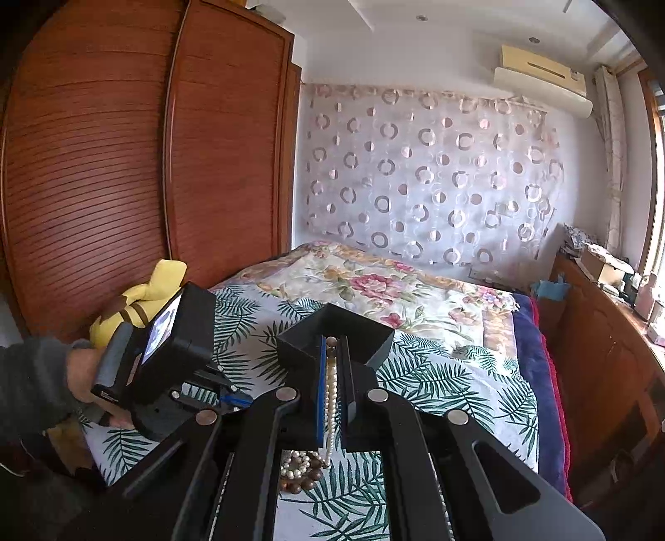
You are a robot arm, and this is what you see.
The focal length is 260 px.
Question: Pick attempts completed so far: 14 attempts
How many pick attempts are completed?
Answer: 14 attempts have been completed so far.

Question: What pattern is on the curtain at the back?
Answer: It has a pattern of rings and dots.

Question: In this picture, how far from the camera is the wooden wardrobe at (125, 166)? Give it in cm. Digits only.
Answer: 61.8

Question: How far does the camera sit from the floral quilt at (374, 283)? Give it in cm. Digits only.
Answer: 129.6

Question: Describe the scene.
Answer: A bedroom holds a bed with patterned covers, a large wooden wardrobe on the left and a wooden desk or cabinet on the right. A black gripper in the foreground is holding a strand of beads near an open black box on the bed. On the left, a person's hand holds a black device with a screen.

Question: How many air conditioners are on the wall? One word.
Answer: One

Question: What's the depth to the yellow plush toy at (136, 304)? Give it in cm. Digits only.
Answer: 59.3

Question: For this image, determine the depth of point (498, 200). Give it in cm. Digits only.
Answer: 162.6

